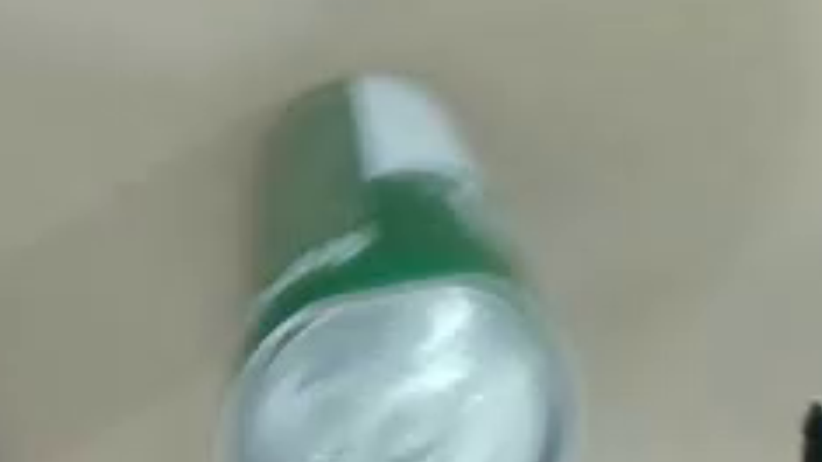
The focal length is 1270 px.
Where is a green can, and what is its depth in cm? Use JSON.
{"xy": [390, 372], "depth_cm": 17.7}
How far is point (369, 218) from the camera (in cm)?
19.7
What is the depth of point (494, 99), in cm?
30.8
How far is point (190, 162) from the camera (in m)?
0.30
